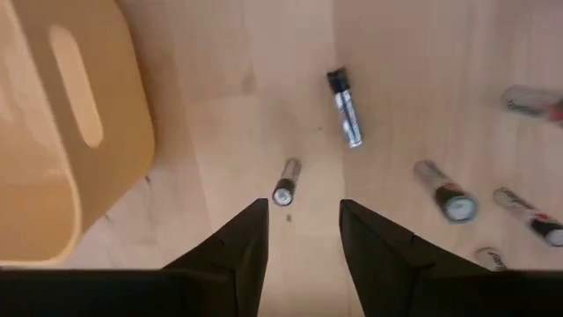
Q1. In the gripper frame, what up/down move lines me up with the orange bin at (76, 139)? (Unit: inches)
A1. 0.9 up

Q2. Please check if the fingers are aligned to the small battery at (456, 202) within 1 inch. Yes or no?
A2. No

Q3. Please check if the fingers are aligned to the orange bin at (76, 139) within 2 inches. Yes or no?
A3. No

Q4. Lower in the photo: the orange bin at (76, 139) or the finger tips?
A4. The finger tips

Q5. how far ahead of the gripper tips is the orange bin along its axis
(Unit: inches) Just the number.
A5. 0.7

